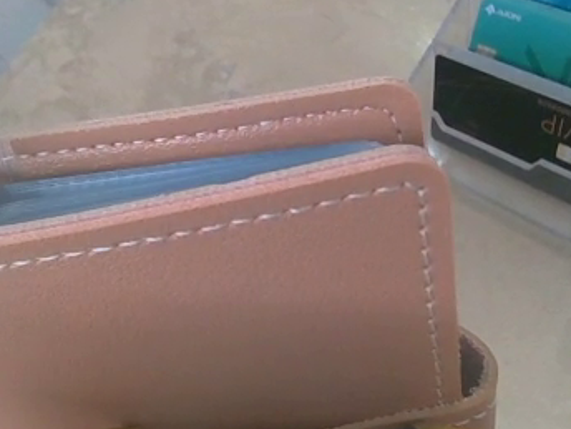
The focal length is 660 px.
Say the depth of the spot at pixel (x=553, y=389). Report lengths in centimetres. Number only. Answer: 29.2
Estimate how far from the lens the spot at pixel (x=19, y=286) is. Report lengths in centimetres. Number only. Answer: 7.4
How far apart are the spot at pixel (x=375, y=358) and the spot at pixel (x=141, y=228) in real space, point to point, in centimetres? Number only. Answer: 3.3
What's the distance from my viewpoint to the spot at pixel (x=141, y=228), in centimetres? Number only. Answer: 7.0
